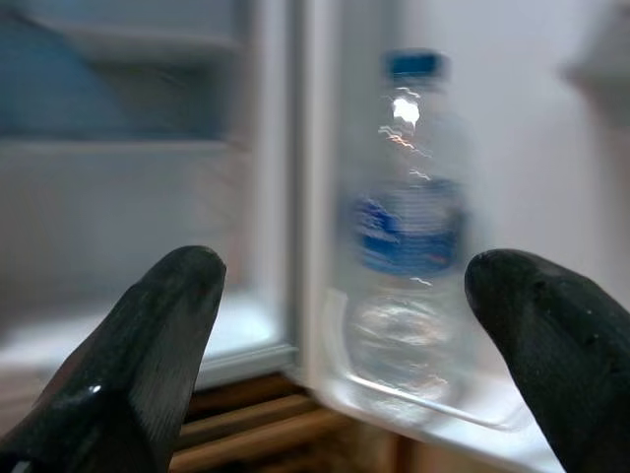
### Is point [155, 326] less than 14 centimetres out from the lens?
Yes

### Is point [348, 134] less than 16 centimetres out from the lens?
No

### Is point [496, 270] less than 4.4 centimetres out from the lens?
No

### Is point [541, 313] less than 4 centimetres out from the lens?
No

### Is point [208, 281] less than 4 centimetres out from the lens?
No

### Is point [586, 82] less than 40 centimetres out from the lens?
Yes

